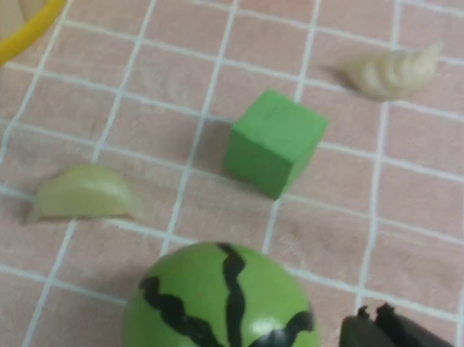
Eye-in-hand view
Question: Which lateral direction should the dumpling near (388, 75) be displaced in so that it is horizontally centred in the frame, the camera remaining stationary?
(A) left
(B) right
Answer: (A) left

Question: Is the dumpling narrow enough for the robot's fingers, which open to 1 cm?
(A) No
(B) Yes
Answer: (A) No

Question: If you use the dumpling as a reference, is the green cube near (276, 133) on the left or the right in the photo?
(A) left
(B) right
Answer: (A) left

